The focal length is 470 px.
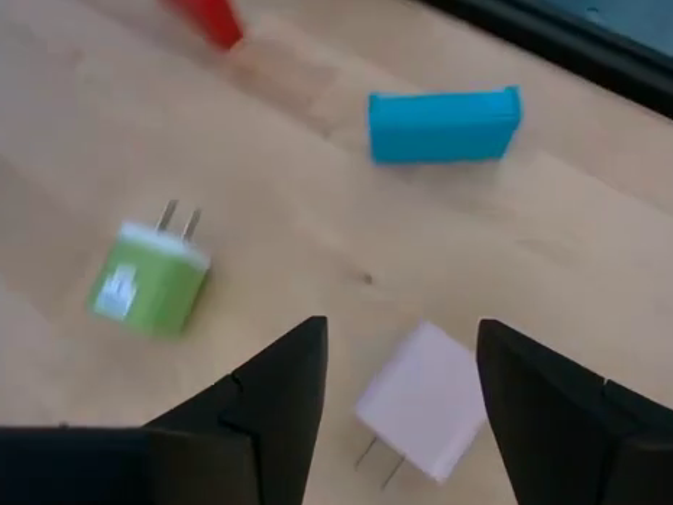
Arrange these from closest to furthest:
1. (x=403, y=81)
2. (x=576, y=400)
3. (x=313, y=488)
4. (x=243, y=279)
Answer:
(x=576, y=400) < (x=313, y=488) < (x=243, y=279) < (x=403, y=81)

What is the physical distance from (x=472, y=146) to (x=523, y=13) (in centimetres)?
8.9

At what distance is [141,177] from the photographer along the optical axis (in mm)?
233

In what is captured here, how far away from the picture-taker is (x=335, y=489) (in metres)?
0.183

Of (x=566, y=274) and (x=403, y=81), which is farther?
(x=403, y=81)

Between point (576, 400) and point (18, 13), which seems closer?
point (576, 400)

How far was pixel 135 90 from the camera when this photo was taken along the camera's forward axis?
0.814 ft

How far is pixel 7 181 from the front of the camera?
0.787 feet

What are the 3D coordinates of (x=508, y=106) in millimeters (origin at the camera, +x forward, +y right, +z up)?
(183, 69, 58)

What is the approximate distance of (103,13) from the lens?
265mm

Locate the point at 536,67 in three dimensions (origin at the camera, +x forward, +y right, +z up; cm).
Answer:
(22.8, 10.0, 9.2)

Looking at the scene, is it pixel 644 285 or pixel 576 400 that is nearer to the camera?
pixel 576 400

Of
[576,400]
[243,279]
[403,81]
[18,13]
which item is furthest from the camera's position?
[18,13]

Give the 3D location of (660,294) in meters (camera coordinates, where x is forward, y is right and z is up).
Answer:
(0.190, 0.137, -0.018)

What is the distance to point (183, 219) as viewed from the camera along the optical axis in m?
0.224

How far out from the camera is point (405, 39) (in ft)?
0.789

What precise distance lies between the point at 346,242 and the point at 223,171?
70 millimetres

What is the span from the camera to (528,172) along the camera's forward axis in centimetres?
21.2

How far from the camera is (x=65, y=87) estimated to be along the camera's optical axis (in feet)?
0.831

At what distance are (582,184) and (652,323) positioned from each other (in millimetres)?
67

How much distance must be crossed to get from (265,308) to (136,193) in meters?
0.088

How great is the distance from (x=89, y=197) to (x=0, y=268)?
0.170 feet

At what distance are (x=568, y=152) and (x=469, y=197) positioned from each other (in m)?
0.052
